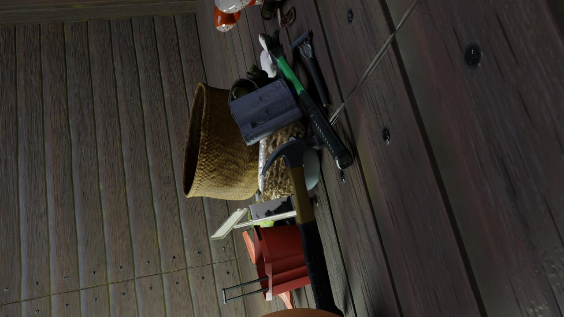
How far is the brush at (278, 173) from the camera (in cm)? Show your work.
Opposite edges: (284, 126), (279, 197)
Physical size parallel to the image plane: about 15.1 cm
Size in pixels = sqrt((284 - 279)^2 + (197 - 126)^2) = 71 px
Focal length: about 400 px
Depth = focal length * physical size / size in pixels = 400 * 15.1 / 71 = 85.1 cm
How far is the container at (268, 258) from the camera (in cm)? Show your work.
Opposite edges: (296, 225), (224, 303)
Physical size parallel to the image plane: about 23.3 cm
Size in pixels = sqrt((296 - 224)^2 + (303 - 225)^2) = 106 px
Depth = focal length * physical size / size in pixels = 400 * 23.3 / 106 = 87.9 cm
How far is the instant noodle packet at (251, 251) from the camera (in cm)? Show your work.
Opposite edges: (242, 234), (293, 307)
Physical size parallel to the image plane: about 23.9 cm
Size in pixels = sqrt((293 - 242)^2 + (307 - 234)^2) = 89 px
Depth = focal length * physical size / size in pixels = 400 * 23.9 / 89 = 107.4 cm
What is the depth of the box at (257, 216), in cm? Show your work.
Opposite edges: (210, 236), (295, 210)
Physical size parallel to the image plane: about 17.2 cm
Size in pixels = sqrt((295 - 210)^2 + (236 - 210)^2) = 89 px
Depth = focal length * physical size / size in pixels = 400 * 17.2 / 89 = 77.3 cm
